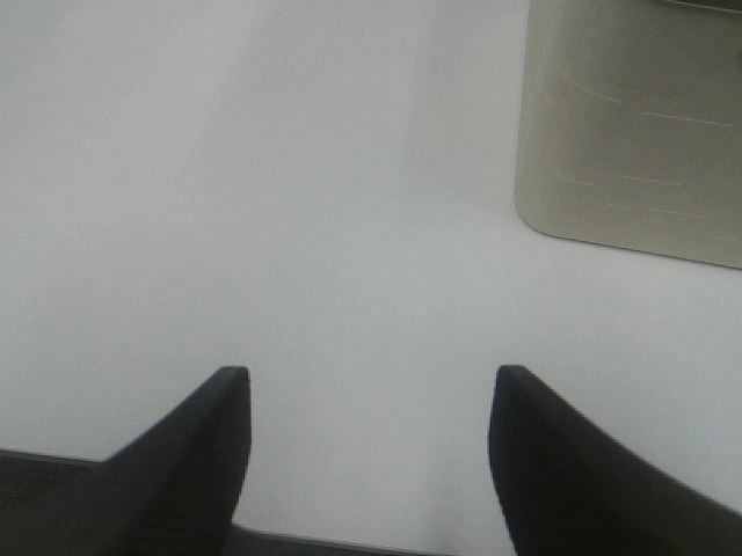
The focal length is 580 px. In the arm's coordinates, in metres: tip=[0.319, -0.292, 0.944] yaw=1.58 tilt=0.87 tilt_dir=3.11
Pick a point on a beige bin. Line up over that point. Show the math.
Beige bin: at (632, 129)
Going straight down, the gripper lands at: (341, 512)
Error right in the image ≈ 0.148 m
Error up in the image ≈ 0.179 m
Image right, in the arm's axes = (cos(yaw), sin(yaw)) = (cos(1.58), sin(1.58)) = (-0.009, 1.000)
Image up, in the arm's axes = (-sin(yaw), cos(yaw)) = (-1.000, -0.009)
Move = error right × image right + error up × image up = 0.148 × (-0.009, 1.000) + 0.179 × (-1.000, -0.009) = (-0.180, 0.146) m
New position = tip + move = (0.319, -0.292) + (-0.180, 0.146) = (0.139, -0.146) m
Distance to move = √((-0.180)² + 0.146²) = 0.232 m
Already lined up (within 0.02 m)? 0.232 ≥ 0.02, so no
